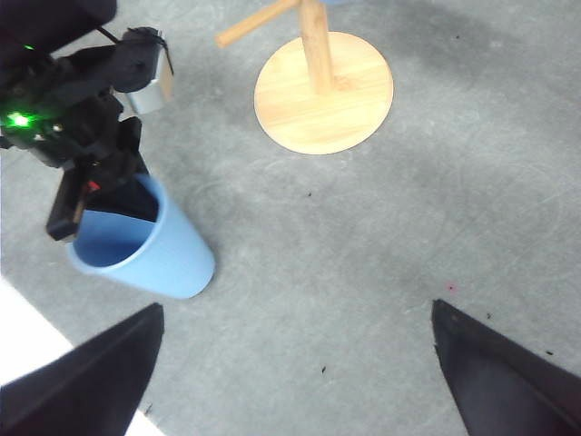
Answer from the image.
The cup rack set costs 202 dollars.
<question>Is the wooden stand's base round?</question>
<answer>Yes, it's round.</answer>
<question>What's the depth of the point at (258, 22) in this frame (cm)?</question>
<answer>32</answer>
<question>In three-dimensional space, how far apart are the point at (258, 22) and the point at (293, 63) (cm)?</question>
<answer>14</answer>
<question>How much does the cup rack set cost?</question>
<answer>202 dollars</answer>
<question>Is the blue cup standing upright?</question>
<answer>No, it's on its side.</answer>
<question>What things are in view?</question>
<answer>A blue cup, a wooden stand with a round base, a black robotic hand or gripper with a green light, and dark gripper jaws at the bottom edge, over a grey surface.</answer>
